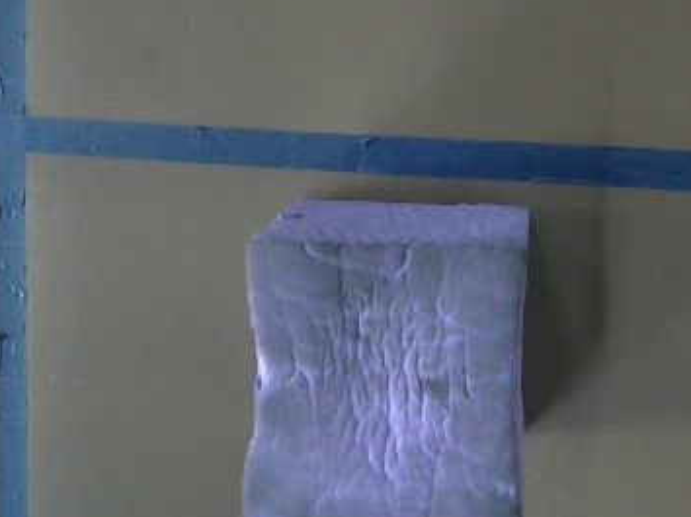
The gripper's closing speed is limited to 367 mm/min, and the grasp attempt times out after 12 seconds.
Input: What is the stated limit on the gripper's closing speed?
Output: 367 mm/min
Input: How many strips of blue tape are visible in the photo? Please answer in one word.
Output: Two
Input: Could you check which is nearer to the camera, the surface at (537, 422) or the surface at (424, 260)?
Output: surface at (424, 260)
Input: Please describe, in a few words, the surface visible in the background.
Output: A plain, flat, brownish-tan surface
Input: Along the viewing direction, how far away is the surface at (481, 270)? Answer in centimeters. Just the number.
Output: 16.4
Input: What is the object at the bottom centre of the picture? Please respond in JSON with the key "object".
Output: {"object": "purple block with a wrinkled surface"}
Input: Can you estimate how far the surface at (645, 69) is from the purple block seen at (389, 375)? Answer in centimeters. Just the number.
Output: 10.0
Input: So how far away from us is the purple block seen at (389, 375) in this picture? Answer in centimeters. Just the number.
Output: 17.0
